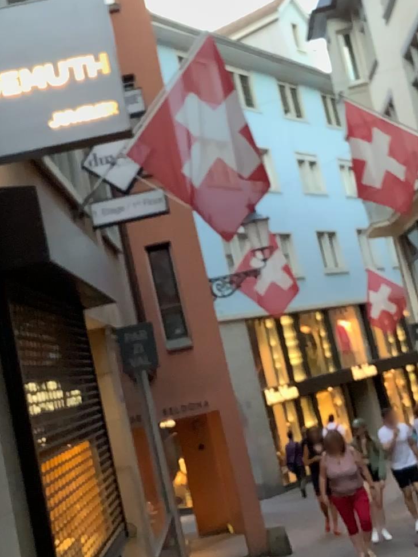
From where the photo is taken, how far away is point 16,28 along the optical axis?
191 inches

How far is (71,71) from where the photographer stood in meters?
4.80

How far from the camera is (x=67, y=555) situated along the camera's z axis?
4874 millimetres

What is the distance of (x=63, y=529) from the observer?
4873 millimetres

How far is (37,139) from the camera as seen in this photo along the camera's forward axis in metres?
4.81
